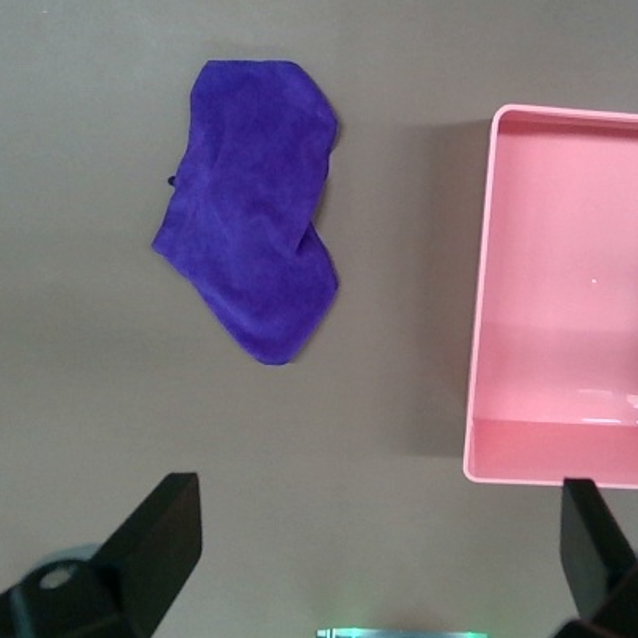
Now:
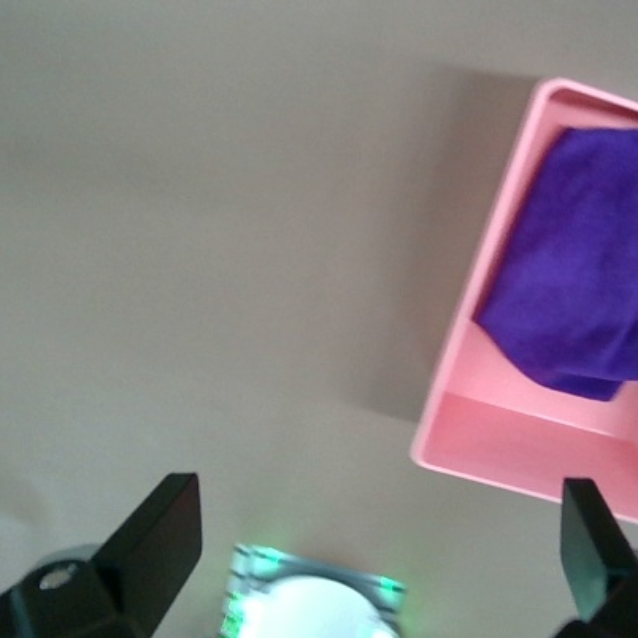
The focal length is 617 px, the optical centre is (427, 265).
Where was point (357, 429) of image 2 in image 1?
[408, 477]
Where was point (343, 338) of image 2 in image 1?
[377, 390]
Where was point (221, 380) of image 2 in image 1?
[273, 458]
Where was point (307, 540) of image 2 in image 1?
[384, 609]
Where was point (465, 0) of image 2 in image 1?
[416, 72]
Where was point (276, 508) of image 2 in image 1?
[348, 581]
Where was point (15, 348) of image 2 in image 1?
[78, 473]
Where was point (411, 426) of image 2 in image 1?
[457, 460]
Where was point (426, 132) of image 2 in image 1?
[408, 186]
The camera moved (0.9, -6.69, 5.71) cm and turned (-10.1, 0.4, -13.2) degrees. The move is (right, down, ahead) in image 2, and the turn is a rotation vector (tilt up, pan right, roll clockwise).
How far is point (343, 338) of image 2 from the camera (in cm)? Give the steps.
Match in image 1: (377, 390)
Lens distortion: small
Corrected for the turn = (377, 390) rotated by (10.1, -0.4, 13.2) degrees = (359, 266)
Parallax in y = 266 − 338 = -72 px
Pixels from centre = 266 − 265 = 1 px
Depth = (focal length × move down − pixels from centre × move ahead) / parallax = (617 × (-6.69) − 1 × 5.71) / (-72) = (-4127.73 − 5.71) / (-72) = -4133.44 / (-72) = 57.4 cm
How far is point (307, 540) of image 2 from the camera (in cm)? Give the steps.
Match in image 1: (384, 609)
Lens distortion: small
Corrected for the turn = (384, 609) rotated by (10.1, -0.4, 13.2) degrees = (323, 462)
Parallax in y = 462 − 540 = -78 px
Pixels from centre = 462 − 265 = 197 px
Depth = (focal length × move down − pixels from centre × move ahead) / parallax = (617 × (-6.69) − 197 × 5.71) / (-78) = (-4127.73 − 1124.87) / (-78) = -5252.6 / (-78) = 67.3 cm
